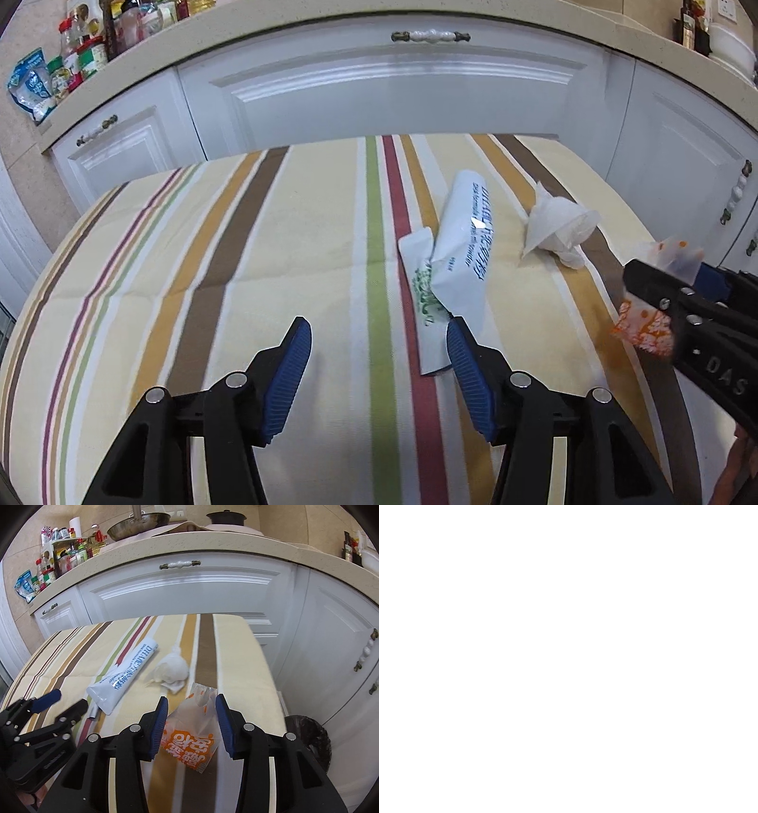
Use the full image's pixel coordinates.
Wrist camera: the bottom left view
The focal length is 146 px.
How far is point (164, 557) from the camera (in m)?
0.335
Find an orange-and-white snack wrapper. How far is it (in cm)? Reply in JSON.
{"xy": [189, 739], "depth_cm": 11.2}
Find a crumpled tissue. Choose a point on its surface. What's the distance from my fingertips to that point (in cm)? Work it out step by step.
Where the fingertips would meet: pixel (192, 704), depth ≈ 12.9 cm
Crumpled tissue: pixel (172, 670), depth ≈ 16.1 cm
Ahead = object depth − fingertip depth = 16.1 − 12.9 = 3.2 cm
Right of the fingertips ≈ -2.3 cm
Down from the fingertips ≈ -3.0 cm
Total distance = √(ahead² + right² + down²) = √(3.2² + (-2.3)² + (-3.0)²) = 5.0 cm
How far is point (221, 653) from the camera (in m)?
0.223
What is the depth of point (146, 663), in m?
0.220
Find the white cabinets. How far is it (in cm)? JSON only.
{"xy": [189, 595], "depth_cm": 43.1}
